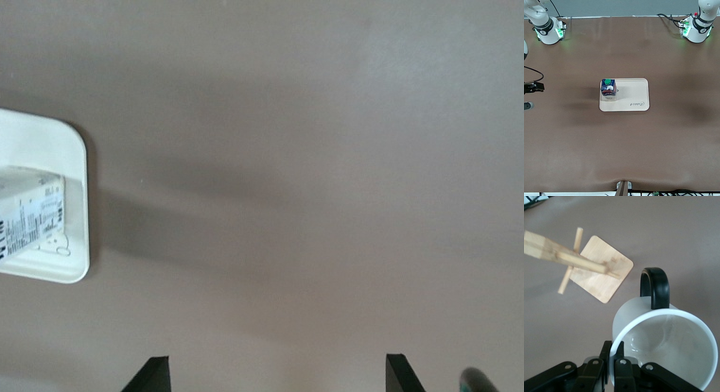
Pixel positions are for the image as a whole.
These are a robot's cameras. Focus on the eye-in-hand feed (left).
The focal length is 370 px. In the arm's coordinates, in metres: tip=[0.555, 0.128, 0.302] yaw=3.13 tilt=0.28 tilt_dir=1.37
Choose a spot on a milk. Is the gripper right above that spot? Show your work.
Milk: at (30, 212)
Going straight down, the gripper lands at: (303, 182)
Error right in the image ≈ -0.297 m
Error up in the image ≈ -0.015 m
Image right, in the arm's axes = (cos(yaw), sin(yaw)) = (cos(3.13), sin(3.13)) = (-1.000, 0.012)
Image up, in the arm's axes = (-sin(yaw), cos(yaw)) = (-0.012, -1.000)
Move = error right × image right + error up × image up = -0.297 × (-1.000, 0.012) + (-0.015) × (-0.012, -1.000) = (0.297, 0.011) m
Goal = tip + move = (0.555, 0.128) + (0.297, 0.011) = (0.852, 0.139) m
Length of the move = √(0.297² + 0.011²) = 0.297 m
Lined up (within 0.02 m)? 0.297 ≥ 0.02, so no
